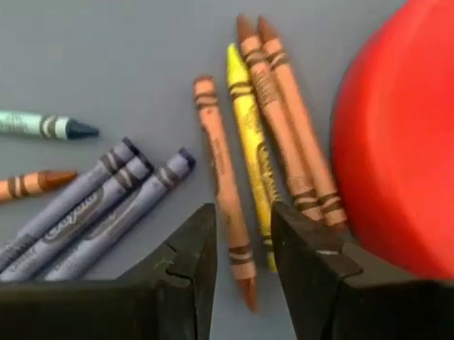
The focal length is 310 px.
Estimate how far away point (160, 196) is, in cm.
11.8
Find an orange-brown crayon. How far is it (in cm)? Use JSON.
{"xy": [23, 185], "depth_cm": 11.6}
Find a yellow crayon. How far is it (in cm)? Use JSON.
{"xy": [265, 193], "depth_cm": 11.7}
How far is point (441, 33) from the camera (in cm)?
10.7
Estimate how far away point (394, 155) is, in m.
0.100
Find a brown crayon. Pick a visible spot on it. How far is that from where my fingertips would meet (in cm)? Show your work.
Where the fingertips would meet: at (242, 223), depth ≈ 10.9 cm
Brown crayon: at (206, 98), depth ≈ 12.2 cm
Ahead = object depth - fingertip depth = 12.2 - 10.9 = 1.3 cm
Right of the fingertips ≈ -1.3 cm
Down from the fingertips ≈ -4.7 cm
Straight-line distance = √(ahead² + right² + down²) = √(1.3² + (-1.3)² + (-4.7)²) = 5.0 cm
